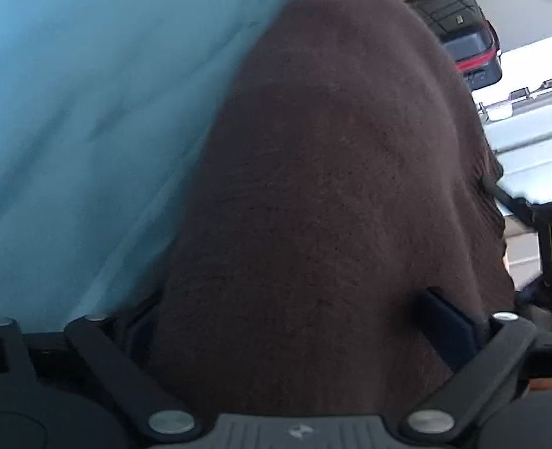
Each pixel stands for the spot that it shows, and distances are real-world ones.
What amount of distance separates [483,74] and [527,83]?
0.323 meters

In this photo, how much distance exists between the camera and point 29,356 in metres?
0.078

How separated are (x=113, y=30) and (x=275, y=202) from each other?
0.282 feet

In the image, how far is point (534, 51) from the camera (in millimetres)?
1163

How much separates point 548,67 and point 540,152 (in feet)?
4.530

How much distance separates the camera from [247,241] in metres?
0.113

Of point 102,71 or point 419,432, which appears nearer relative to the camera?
point 419,432

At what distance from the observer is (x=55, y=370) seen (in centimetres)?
8.7

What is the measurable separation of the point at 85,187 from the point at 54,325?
1.56 inches

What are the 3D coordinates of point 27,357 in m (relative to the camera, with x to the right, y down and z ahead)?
(-0.051, 0.028, 0.077)

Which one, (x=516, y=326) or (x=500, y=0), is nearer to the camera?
(x=516, y=326)

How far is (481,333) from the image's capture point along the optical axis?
0.095m

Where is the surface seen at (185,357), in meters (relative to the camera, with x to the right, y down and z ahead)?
(-0.021, 0.031, 0.097)

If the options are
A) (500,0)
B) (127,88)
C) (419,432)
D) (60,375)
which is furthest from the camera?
(500,0)

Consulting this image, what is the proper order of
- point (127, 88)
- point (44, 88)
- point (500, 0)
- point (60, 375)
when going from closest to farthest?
1. point (60, 375)
2. point (44, 88)
3. point (127, 88)
4. point (500, 0)

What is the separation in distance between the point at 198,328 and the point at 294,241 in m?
0.033

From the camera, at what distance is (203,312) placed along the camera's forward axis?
0.337 feet

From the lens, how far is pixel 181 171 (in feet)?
0.491

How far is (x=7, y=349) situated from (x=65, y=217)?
0.143ft

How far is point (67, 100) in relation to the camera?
11.8 cm

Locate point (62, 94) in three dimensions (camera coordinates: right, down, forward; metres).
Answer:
(-0.064, -0.037, 0.117)

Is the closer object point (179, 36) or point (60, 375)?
point (60, 375)

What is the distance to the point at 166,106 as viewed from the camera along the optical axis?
15.0 centimetres
